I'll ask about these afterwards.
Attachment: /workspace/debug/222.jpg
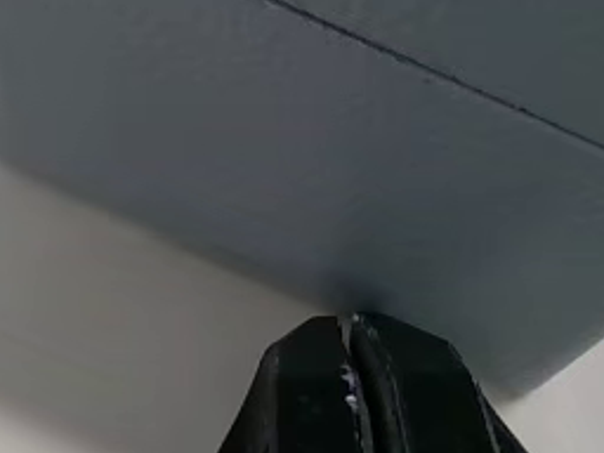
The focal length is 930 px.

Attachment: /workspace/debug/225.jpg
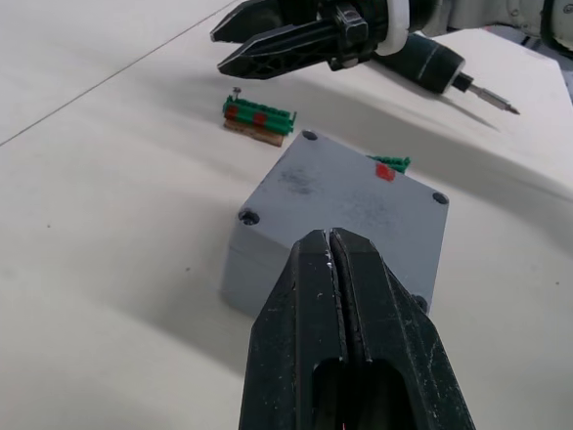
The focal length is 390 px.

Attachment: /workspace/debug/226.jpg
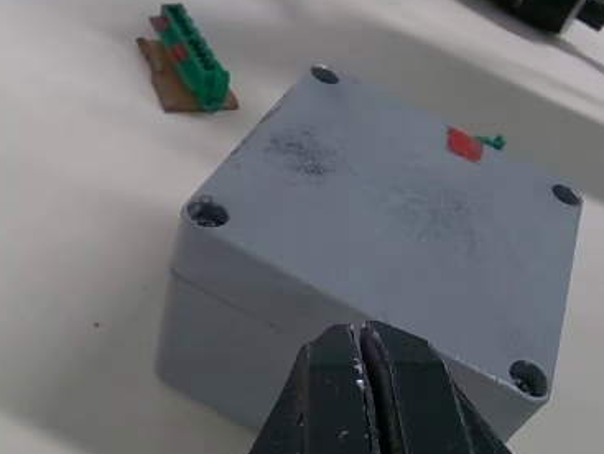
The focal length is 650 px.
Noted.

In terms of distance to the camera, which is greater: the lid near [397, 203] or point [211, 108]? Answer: It's point [211, 108].
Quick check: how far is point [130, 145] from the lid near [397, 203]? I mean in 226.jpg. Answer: Looks like 4.0 in.
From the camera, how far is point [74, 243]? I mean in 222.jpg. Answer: The camera is 4.3 in from point [74, 243].
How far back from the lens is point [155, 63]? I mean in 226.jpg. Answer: Somewhere near 9.1 in.
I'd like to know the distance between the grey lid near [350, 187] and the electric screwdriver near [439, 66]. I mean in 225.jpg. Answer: Straight line: 10.0 in.
